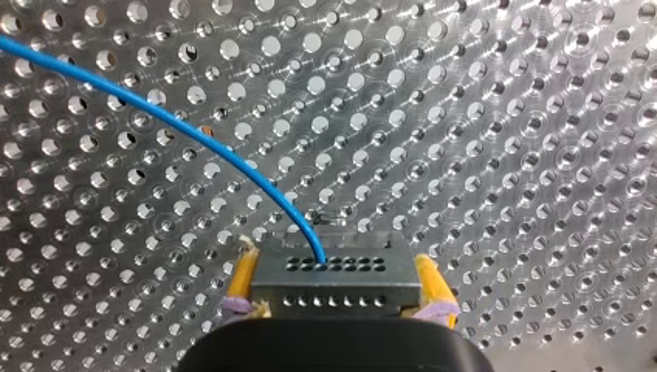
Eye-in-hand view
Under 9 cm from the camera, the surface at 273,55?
No
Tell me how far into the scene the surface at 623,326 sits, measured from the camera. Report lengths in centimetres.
29.5 cm
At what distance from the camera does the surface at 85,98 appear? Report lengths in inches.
9.2 in
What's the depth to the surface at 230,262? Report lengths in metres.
0.272 m
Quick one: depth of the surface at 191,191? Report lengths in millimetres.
255 mm
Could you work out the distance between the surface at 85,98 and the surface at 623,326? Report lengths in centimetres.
33.9 cm
